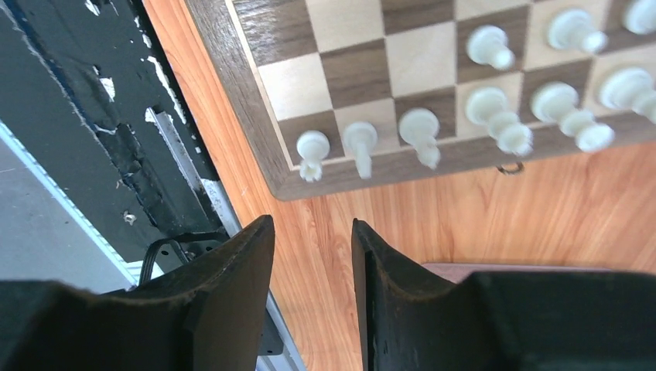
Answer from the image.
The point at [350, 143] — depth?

Approximately 17.8 cm.

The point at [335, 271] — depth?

Approximately 29.7 cm.

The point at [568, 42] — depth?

Approximately 14.5 cm.

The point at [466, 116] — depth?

Approximately 17.1 cm.

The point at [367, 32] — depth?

Approximately 14.8 cm.

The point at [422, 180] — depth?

Approximately 23.0 cm.

